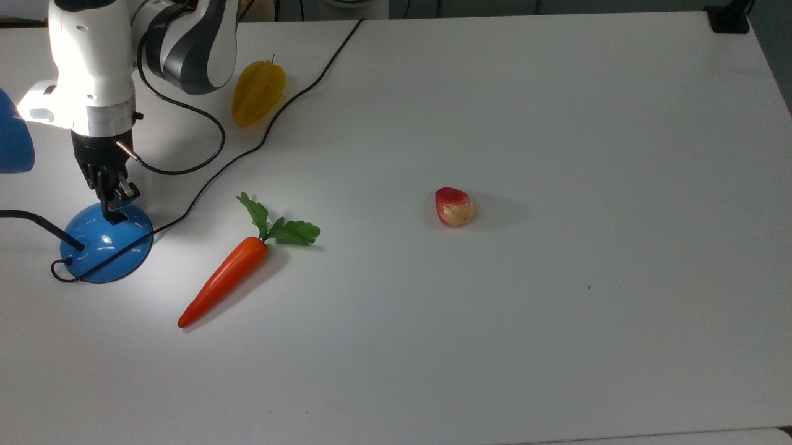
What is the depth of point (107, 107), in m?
0.684
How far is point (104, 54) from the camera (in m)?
0.634
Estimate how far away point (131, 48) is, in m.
0.668
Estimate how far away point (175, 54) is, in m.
0.681
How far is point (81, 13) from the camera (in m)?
0.601
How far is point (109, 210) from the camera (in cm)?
83.8
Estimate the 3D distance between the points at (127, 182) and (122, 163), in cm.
3.0
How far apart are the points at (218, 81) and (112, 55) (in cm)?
12.5
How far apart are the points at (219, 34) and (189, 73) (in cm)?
6.2
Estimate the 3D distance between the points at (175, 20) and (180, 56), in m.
0.046
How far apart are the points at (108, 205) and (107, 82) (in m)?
0.236
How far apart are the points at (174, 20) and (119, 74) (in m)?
0.095
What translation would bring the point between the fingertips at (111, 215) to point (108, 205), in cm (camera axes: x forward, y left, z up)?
-2.8, -1.0, 1.5
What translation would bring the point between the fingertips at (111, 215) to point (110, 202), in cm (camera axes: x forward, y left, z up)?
-4.9, -2.4, 1.8
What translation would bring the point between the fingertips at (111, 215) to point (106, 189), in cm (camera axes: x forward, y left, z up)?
-6.4, -2.6, 3.7
